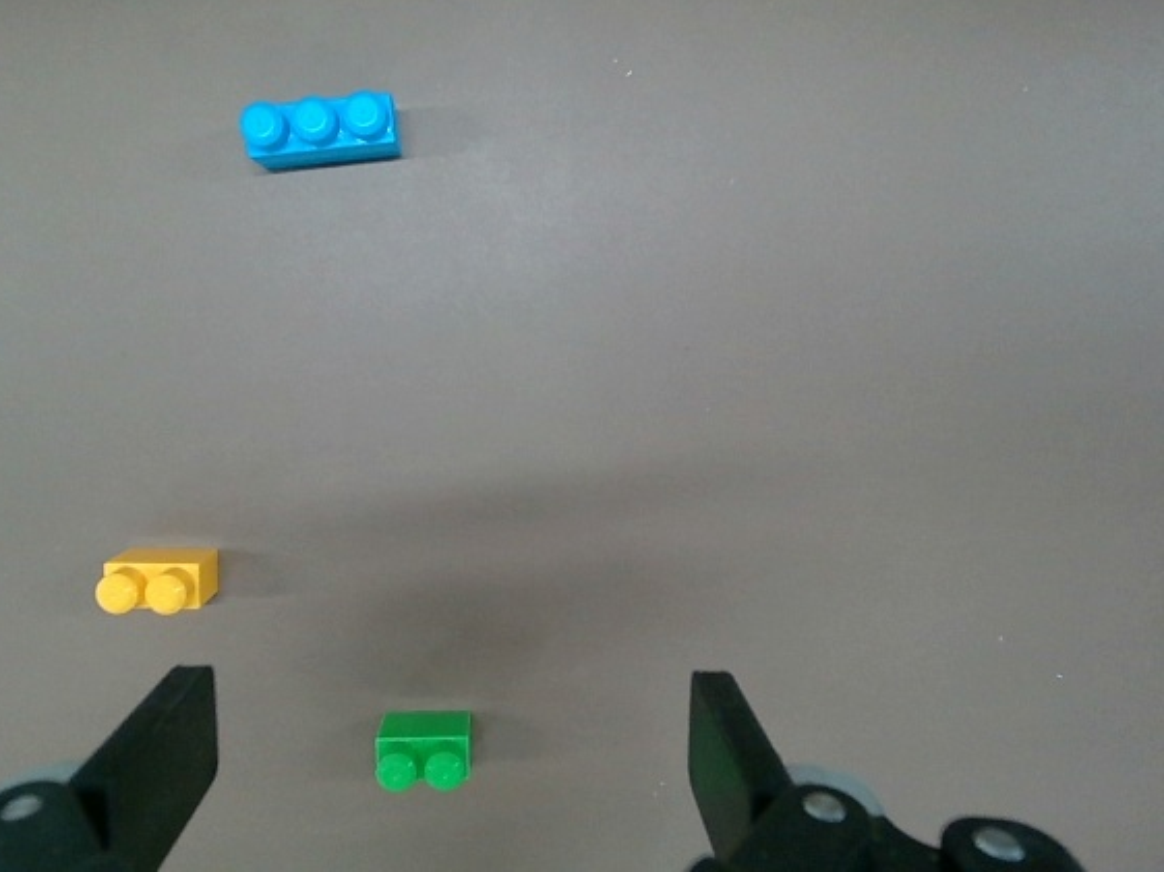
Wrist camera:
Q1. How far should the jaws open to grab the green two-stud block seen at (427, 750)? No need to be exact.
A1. 0.06 m

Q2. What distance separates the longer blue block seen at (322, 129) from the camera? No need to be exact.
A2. 0.49 m

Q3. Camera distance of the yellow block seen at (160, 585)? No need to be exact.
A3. 0.51 m

